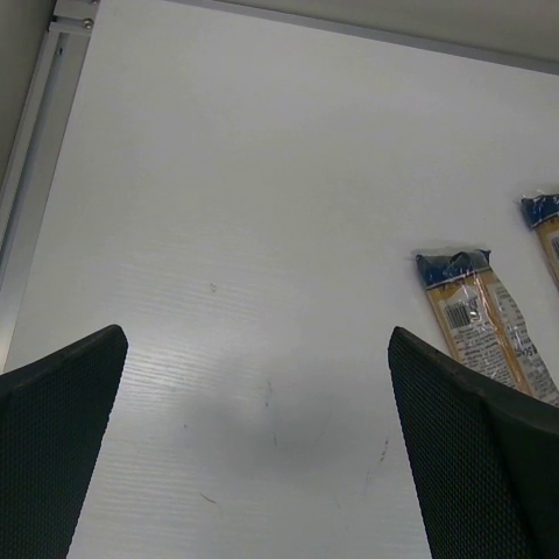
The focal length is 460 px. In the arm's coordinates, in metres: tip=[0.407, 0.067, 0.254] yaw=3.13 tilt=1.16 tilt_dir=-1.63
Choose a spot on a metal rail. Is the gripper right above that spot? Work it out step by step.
Metal rail: pixel (16, 221)
Going straight down, the gripper lands at: (234, 380)
Offset right in the image ≈ -0.194 m
Offset up in the image ≈ 0.134 m
Image right, in the arm's axes = (cos(yaw), sin(yaw)) = (cos(3.13), sin(3.13)) = (-1.000, 0.012)
Image up, in the arm's axes = (-sin(yaw), cos(yaw)) = (-0.012, -1.000)
Move = offset right × image right + offset up × image up = -0.194 × (-1.000, 0.012) + 0.134 × (-0.012, -1.000) = (0.192, -0.136) m
New position = tip + move = (0.407, 0.067) + (0.192, -0.136) = (0.599, -0.069) m
Length of the move = √(0.192² + (-0.136)²) = 0.235 m
Lined up (within 0.02 m)? 0.235 ≥ 0.02, so no
